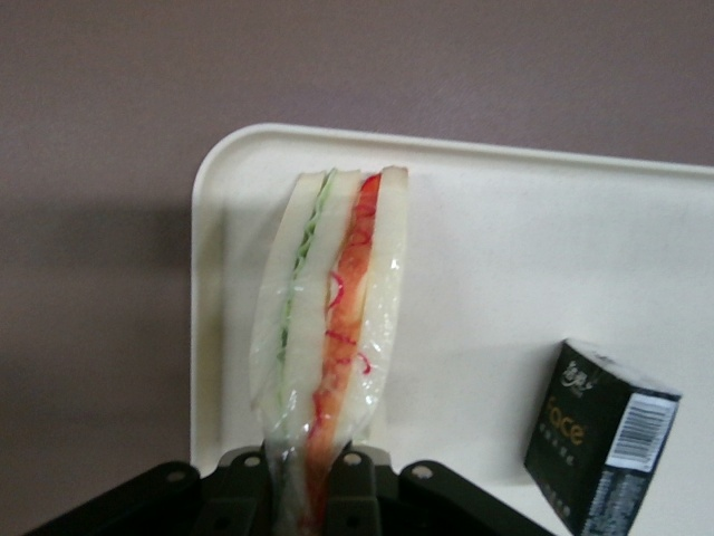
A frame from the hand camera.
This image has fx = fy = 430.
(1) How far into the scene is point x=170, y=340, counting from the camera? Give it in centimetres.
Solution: About 21 centimetres
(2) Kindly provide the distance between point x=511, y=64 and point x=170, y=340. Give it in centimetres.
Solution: About 20 centimetres
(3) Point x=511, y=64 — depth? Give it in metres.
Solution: About 0.19 metres
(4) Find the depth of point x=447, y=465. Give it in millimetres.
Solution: About 229 millimetres
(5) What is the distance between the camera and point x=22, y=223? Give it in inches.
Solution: About 8 inches
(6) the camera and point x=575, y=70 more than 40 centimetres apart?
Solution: Nope
